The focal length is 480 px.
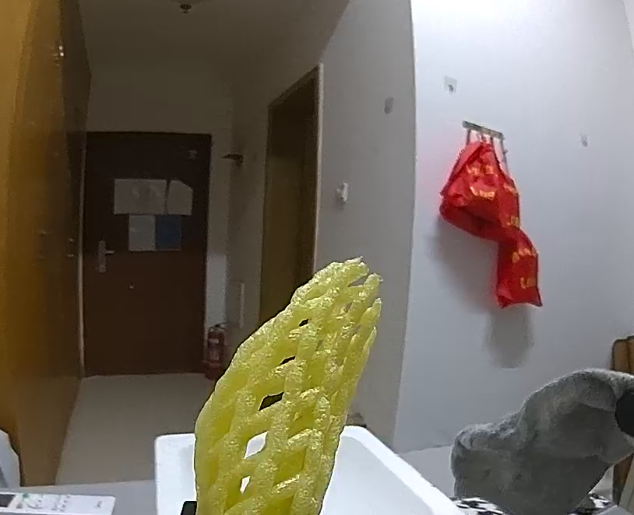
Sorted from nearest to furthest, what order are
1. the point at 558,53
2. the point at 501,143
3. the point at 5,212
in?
the point at 5,212, the point at 501,143, the point at 558,53

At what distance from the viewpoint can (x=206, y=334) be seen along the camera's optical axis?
12.835ft

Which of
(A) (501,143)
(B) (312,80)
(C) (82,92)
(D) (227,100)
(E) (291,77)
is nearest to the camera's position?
(A) (501,143)

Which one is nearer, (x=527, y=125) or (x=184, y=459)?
(x=184, y=459)

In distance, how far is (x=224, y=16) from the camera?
2772 millimetres

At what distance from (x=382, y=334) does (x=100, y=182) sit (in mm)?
2855

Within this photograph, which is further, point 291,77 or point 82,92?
point 82,92

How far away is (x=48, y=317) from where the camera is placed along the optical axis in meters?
2.000

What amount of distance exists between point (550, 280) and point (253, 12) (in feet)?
7.358

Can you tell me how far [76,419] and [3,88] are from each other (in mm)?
2178

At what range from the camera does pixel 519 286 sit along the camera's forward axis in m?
1.675

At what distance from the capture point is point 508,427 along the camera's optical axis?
0.731 ft

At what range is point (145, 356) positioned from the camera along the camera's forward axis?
12.235 ft

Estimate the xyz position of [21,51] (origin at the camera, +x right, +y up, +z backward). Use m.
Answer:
(-0.848, 0.711, -1.193)

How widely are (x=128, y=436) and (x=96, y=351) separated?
1375 mm

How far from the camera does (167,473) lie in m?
0.270

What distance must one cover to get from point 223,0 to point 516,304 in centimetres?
228.0

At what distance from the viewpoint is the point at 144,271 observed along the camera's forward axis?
12.253 ft

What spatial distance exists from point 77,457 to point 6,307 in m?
1.263

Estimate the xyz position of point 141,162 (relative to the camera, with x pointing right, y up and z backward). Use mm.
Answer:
(-1385, 839, -3718)

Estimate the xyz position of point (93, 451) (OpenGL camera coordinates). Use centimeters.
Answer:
(-116.4, -97.3, -214.4)

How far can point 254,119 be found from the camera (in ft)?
11.014

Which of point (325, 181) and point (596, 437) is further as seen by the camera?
point (325, 181)
